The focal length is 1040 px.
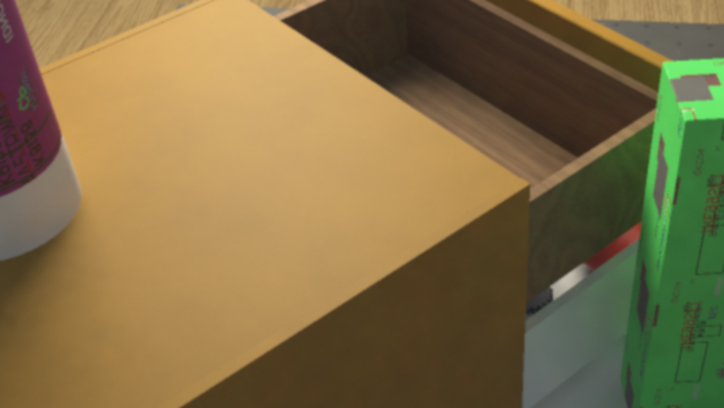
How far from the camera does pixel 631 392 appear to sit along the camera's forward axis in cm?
73.6

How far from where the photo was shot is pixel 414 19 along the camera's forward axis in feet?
2.843

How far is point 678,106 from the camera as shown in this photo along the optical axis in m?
0.557

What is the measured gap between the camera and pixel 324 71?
68.3cm

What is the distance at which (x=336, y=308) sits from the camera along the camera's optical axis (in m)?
0.524

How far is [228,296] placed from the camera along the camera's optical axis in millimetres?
536

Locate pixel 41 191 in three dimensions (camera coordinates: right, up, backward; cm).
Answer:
(-16.8, 0.6, -56.3)

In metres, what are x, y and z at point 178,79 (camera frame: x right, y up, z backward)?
(-0.119, 0.081, -0.688)

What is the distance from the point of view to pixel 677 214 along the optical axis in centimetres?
58.9

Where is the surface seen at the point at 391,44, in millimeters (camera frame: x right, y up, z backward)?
(25, 135, -878)

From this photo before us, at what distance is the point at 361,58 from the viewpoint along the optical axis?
86.5 cm

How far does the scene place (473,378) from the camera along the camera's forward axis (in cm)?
65.1
